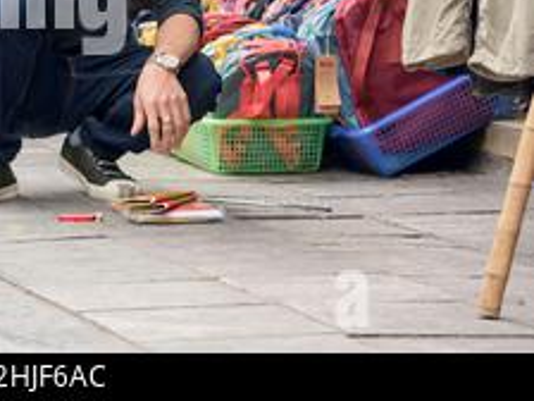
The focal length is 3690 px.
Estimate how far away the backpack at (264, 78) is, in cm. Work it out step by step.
Edge pixels: (221, 78), (313, 78)
Actual span ≈ 30.4 cm
Apparent span = 313 - 221 = 92 px
Distance from the camera = focal length × actual span / apparent span = 3690 × 30.4 / 92 = 1219.3 cm
